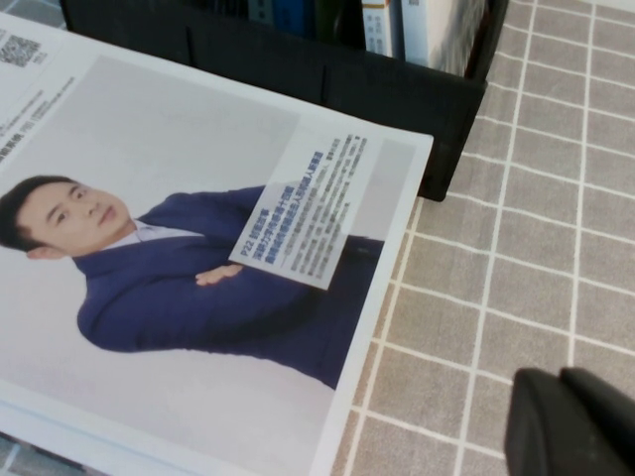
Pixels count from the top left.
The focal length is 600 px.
Between the surface at [575, 20] and the surface at [256, 36], what's closest to the camera?
surface at [256, 36]
Identify the one closer to the camera: the surface at [450, 392] or the surface at [86, 314].
surface at [86, 314]
I need to know: is the surface at [526, 67] nearer the camera than the surface at [497, 388] is?
no
